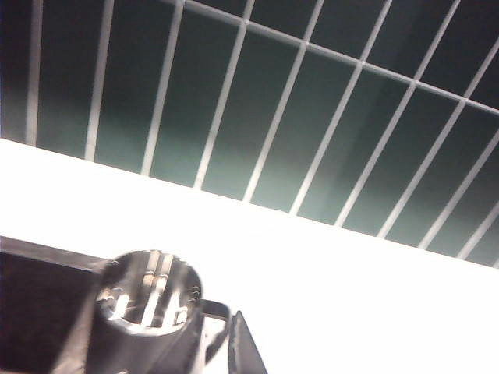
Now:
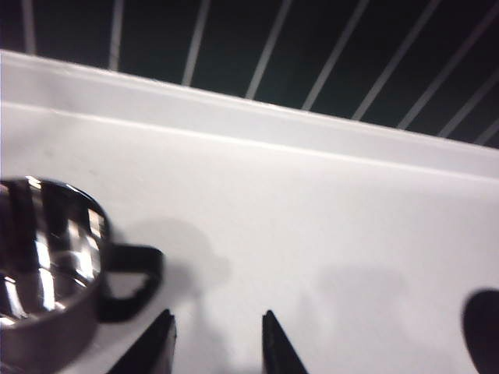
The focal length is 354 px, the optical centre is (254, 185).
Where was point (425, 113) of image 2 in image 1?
[441, 236]
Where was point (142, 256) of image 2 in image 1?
[220, 307]
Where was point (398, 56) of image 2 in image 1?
[410, 190]
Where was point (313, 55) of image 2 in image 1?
[342, 186]
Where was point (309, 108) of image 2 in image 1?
[341, 226]
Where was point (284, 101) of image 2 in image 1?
[320, 219]
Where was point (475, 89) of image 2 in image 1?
[482, 219]
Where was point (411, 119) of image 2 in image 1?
[429, 241]
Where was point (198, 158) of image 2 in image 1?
[251, 259]
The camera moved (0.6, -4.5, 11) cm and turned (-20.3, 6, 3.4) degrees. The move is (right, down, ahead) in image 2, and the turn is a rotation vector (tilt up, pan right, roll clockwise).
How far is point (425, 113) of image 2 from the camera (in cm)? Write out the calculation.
In image 1: (441, 236)
Lens distortion: small
Without the rotation = (441, 236) rotated by (20.3, -6, -3.4) degrees = (397, 100)
Parallax in x = 397 − 425 = -28 px
Pixels from centre = 397 − 254 = 143 px
Depth = (focal length × move right − pixels from centre × move ahead) / parallax = (354 × 0.6 − 143 × 11) / (-28) = (212.4 − 1573) / (-28) = -1360.6 / (-28) = 48.6 cm
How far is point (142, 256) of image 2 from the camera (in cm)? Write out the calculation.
In image 1: (220, 307)
Lens distortion: small
Without the rotation = (220, 307) rotated by (20.3, -6, -3.4) degrees = (188, 181)
Parallax in y = 181 − 256 = -75 px
Pixels from centre = 181 − 185 = -4 px
Depth = (focal length × move down − pixels from centre × move ahead) / parallax = (354 × (-4.5) − (-4) × 11) / (-75) = (-1593 − (-44)) / (-75) = -1549 / (-75) = 20.7 cm
